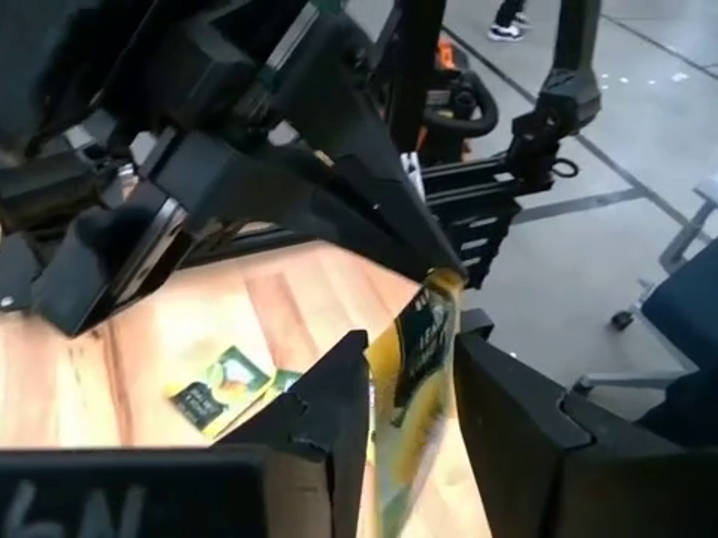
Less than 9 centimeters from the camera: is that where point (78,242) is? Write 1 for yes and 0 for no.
0
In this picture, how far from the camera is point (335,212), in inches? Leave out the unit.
5.6
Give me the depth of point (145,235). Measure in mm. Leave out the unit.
154
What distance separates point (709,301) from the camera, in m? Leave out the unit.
1.118
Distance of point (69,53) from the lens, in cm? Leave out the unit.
9.2
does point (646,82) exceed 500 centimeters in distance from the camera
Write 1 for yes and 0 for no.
0
